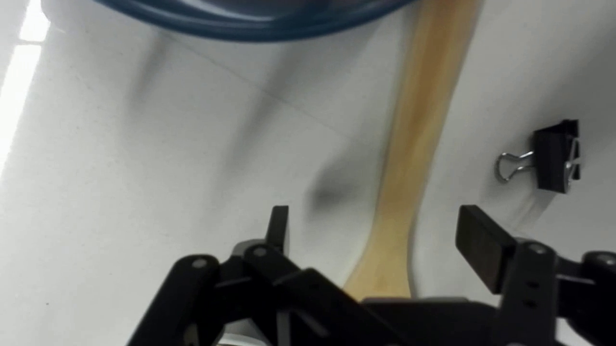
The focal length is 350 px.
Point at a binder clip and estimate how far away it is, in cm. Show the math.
Pixel: (552, 156)
Endpoints: (497, 158), (579, 156)
Size in pixels = sqrt((579 - 497)**2 + (158 - 156)**2) = 82 px
Actual size ~ 4.1 cm
Depth = focal length * actual size / size in pixels = 350 * 4.1 / 82 = 17.5 cm
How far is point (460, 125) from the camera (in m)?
0.178
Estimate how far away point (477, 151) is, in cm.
18.4
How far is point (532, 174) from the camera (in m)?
0.191
